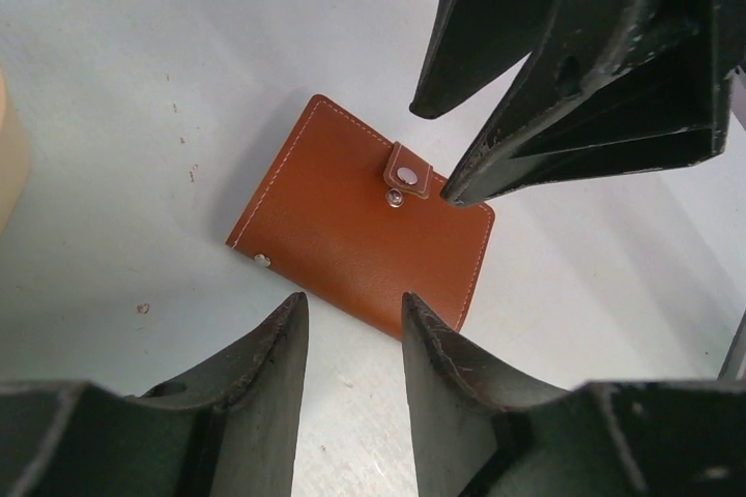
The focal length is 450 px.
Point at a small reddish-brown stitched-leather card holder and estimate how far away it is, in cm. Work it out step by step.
Position in the image: (348, 225)
Edges: (270, 167), (472, 288)
Span in pixels = √((472 − 270)² + (288 − 167)²) = 235 px
Physical span ≈ 10.2 cm
Depth = focal length × physical span / span in pixels = 450 × 10.2 / 235 = 19.5 cm
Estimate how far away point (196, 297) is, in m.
0.170
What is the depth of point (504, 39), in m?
0.150
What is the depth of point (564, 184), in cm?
28.6
